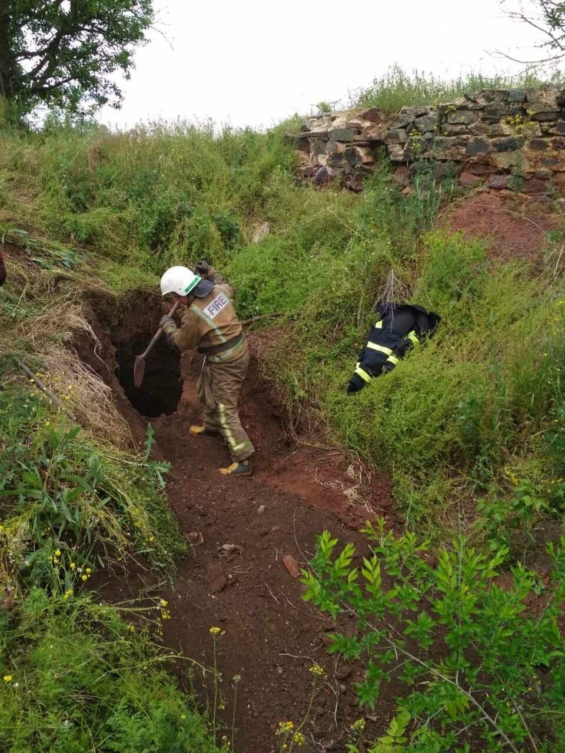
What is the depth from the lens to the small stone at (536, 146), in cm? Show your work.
Edges: (525, 144), (551, 146)
Real span across the line of sight ≈ 29.7 cm
Span in pixels = sqrt((551 - 525)^2 + (146 - 144)^2) = 26 px
Focal length ≈ 620 px
Distance = focal length * real span / span in pixels = 620 * 29.7 / 26 = 708.2 cm
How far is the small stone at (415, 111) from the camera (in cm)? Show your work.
Edges: (399, 112), (430, 111)
Real span across the line of sight ≈ 38.8 cm
Span in pixels = sqrt((430 - 399)^2 + (112 - 111)^2) = 31 px
Distance = focal length * real span / span in pixels = 620 * 38.8 / 31 = 776.0 cm
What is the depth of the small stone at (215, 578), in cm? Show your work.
Edges: (217, 563), (217, 593)
Real span across the line of sight ≈ 19.1 cm
Span in pixels = 593 - 563 = 30 px
Distance = focal length * real span / span in pixels = 620 * 19.1 / 30 = 394.7 cm
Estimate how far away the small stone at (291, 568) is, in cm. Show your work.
Edges: (285, 556), (298, 577)
Real span across the line of sight ≈ 16.7 cm
Span in pixels = sqrt((298 - 285)^2 + (577 - 556)^2) = 25 px
Distance = focal length * real span / span in pixels = 620 * 16.7 / 25 = 414.2 cm
